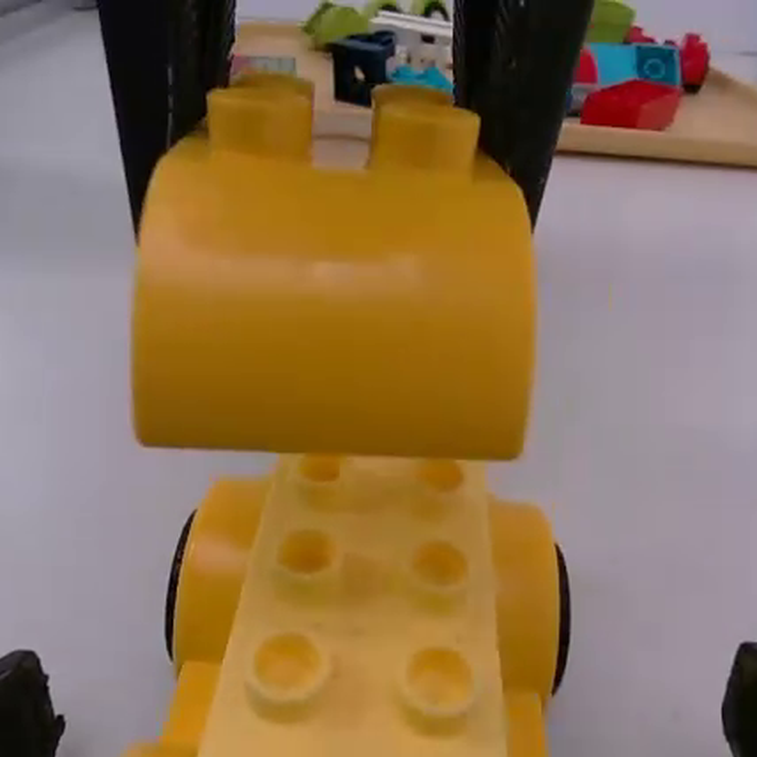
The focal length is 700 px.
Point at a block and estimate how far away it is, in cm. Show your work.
Location: (356, 729)
Edge pixels: (227, 652), (496, 652)
Size in pixels = 496 − 227 = 269 px
Actual size ≈ 2.7 cm
Distance from the camera = focal length × actual size / size in pixels = 700 × 2.7 / 269 = 7.0 cm
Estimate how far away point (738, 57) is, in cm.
68.2
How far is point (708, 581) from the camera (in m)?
0.146
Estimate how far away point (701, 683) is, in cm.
12.6
